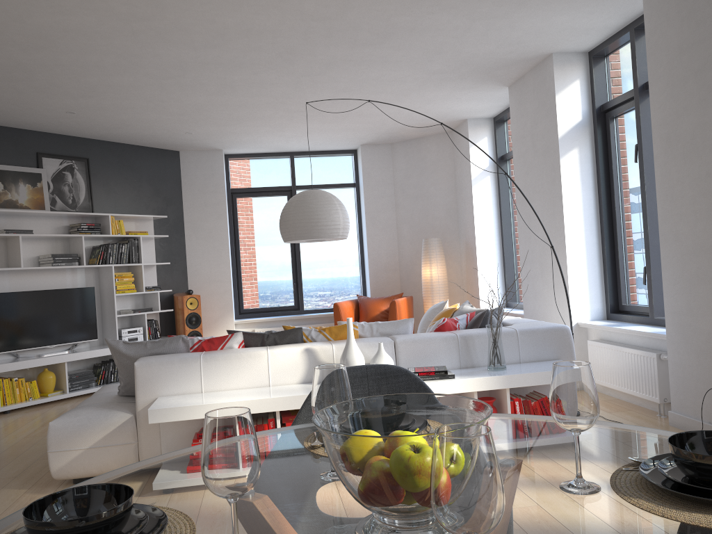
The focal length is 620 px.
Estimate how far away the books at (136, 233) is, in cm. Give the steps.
Opposite edges: (126, 233), (148, 233)
True span ~ 27.3 cm
Apparent span = 148 - 126 = 22 px
Depth = focal length * true span / apparent span = 620 * 27.3 / 22 = 769.4 cm
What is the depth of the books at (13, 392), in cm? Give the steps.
Opposite edges: (11, 378), (14, 404)
True span ~ 26.3 cm
Apparent span = sqrt((14 - 11)**2 + (404 - 378)**2) = 26 px
Depth = focal length * true span / apparent span = 620 * 26.3 / 26 = 627.2 cm
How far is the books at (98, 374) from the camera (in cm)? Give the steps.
Opposite edges: (99, 363), (96, 385)
True span ~ 26.0 cm
Apparent span = sqrt((99 - 96)**2 + (385 - 363)**2) = 22 px
Depth = focal length * true span / apparent span = 620 * 26.0 / 22 = 732.7 cm
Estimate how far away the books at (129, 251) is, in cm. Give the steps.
Opposite edges: (129, 238), (129, 263)
True span ~ 30.9 cm
Apparent span = 263 - 238 = 25 px
Depth = focal length * true span / apparent span = 620 * 30.9 / 25 = 766.3 cm
